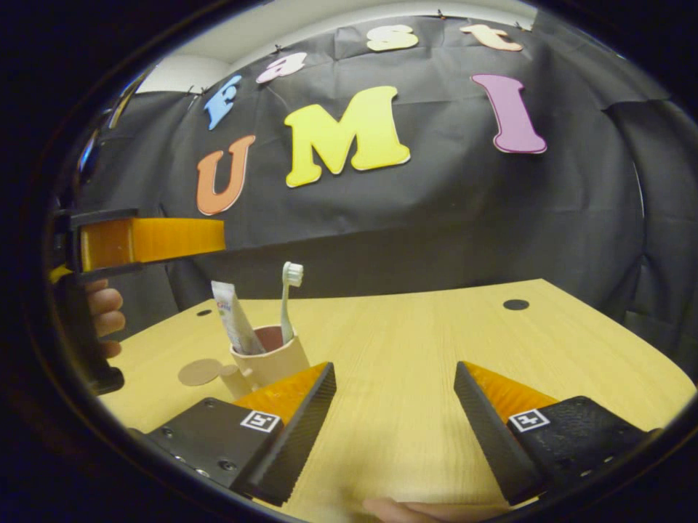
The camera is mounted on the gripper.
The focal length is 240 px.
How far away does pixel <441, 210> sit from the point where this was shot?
That's 48.8 cm.
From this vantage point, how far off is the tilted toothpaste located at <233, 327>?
About 18.8 cm.
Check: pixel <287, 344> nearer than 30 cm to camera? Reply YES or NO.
YES
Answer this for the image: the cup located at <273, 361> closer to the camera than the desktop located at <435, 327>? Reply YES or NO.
YES
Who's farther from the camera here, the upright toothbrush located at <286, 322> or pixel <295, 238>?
Pixel <295, 238> is further away.
